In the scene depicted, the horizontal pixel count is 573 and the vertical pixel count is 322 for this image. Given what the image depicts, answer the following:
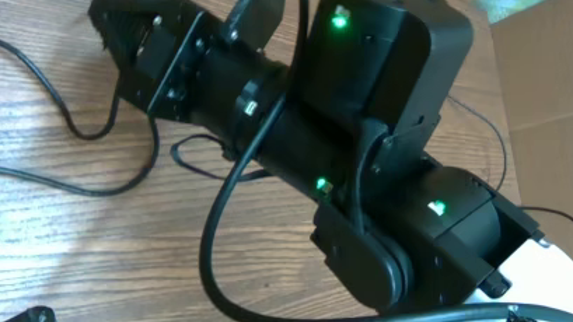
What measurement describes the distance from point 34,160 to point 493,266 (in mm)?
333

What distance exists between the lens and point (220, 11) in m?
0.50

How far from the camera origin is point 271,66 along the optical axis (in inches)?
10.12

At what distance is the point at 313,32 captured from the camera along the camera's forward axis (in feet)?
0.69

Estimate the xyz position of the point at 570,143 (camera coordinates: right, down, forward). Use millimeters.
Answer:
(488, -30, 776)

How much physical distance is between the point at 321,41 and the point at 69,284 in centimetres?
28.1

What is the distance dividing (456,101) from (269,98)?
0.59m

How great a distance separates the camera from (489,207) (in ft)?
0.72

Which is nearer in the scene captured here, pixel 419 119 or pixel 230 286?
pixel 419 119

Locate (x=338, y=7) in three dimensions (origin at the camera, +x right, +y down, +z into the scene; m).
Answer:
(0.022, -0.065, 0.194)

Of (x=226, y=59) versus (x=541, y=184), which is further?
(x=541, y=184)

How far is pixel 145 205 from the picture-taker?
0.40 meters

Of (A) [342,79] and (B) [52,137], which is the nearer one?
(A) [342,79]

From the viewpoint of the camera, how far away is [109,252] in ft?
1.24

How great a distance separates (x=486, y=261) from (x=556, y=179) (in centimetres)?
70.0

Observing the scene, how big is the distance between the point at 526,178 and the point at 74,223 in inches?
30.23

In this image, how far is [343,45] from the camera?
0.653 ft

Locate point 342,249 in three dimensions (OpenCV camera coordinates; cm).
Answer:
(2.6, 4.1, 20.9)

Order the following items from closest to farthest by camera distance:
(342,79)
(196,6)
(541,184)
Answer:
1. (342,79)
2. (196,6)
3. (541,184)

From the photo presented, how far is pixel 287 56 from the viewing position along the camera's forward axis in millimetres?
544

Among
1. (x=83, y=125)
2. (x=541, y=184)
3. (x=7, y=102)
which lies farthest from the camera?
(x=541, y=184)

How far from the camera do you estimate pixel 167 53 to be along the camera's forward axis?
0.24 meters

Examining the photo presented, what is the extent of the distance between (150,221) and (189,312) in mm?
90
